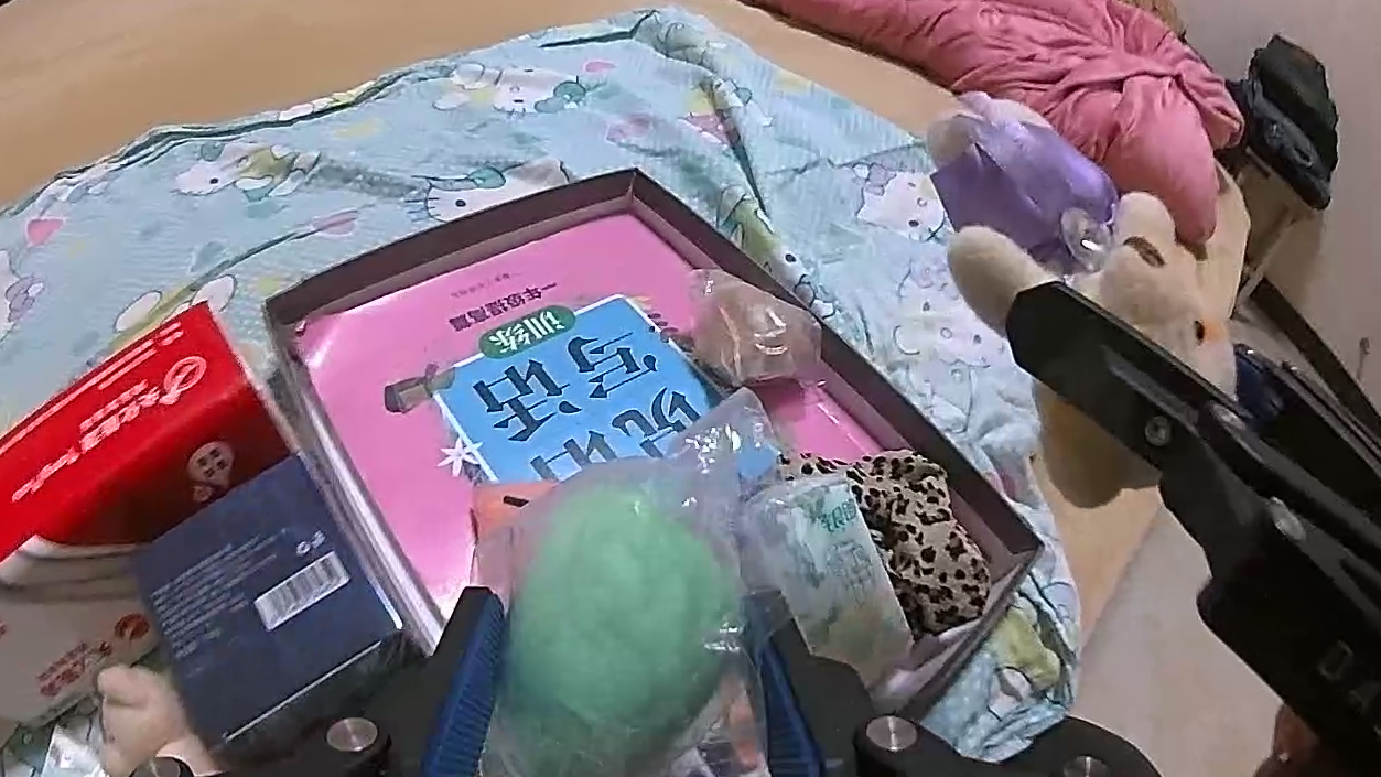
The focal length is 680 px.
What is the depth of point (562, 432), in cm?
29.7
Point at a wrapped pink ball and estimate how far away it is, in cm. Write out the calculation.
Pixel: (758, 337)
Edges: (694, 327), (820, 334)
Span in the image = sqrt((820 - 694)^2 + (334 - 327)^2) = 126 px
Real span: about 5.9 cm
Depth = focal length * real span / span in the image = 680 * 5.9 / 126 = 31.8 cm
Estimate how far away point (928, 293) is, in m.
0.38
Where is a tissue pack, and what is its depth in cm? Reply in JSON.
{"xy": [835, 574], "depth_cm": 22.1}
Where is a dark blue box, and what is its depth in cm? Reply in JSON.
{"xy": [262, 596], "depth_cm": 17.9}
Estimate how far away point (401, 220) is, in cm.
38.8
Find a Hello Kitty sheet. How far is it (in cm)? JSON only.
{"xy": [455, 155], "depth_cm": 43.2}
